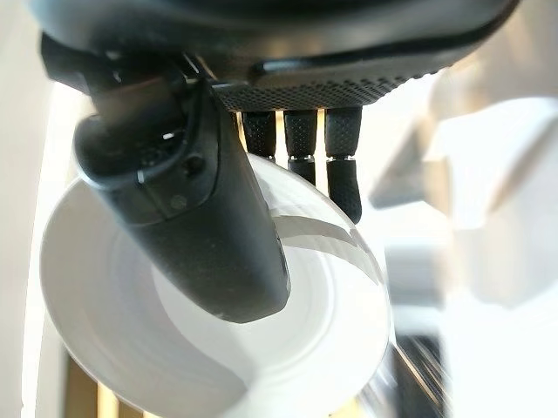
[INFO] distance camera to pixel [240, 97]: 2.8 inches.
[INFO] nearer to lens (pixel [121, 268] / pixel [368, 344]): Pixel [368, 344].
[INFO] camera-to-pixel [115, 352] distance: 5.8 inches.
